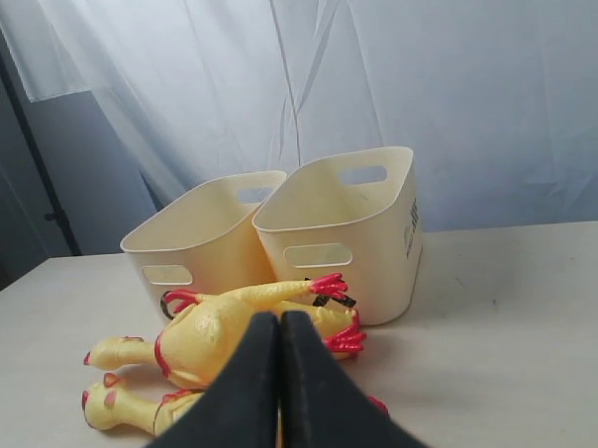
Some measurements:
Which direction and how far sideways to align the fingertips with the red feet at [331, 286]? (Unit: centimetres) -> right 5.0
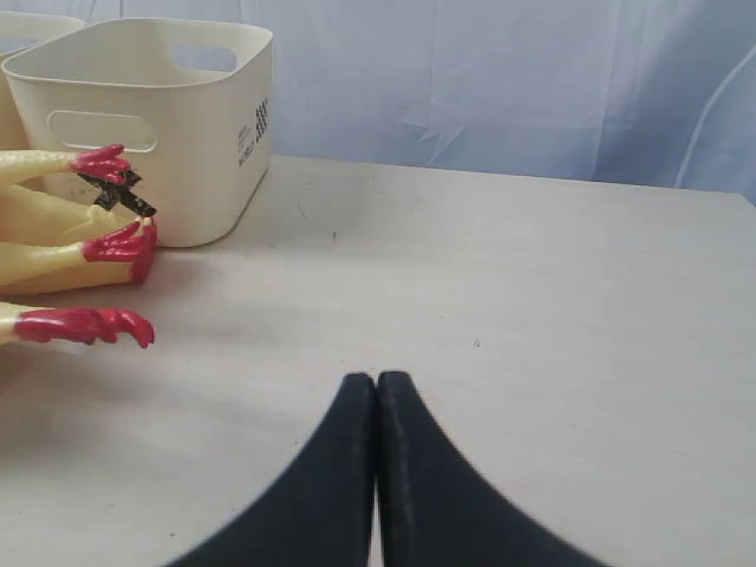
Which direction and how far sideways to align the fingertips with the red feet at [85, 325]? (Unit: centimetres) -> left 13.6
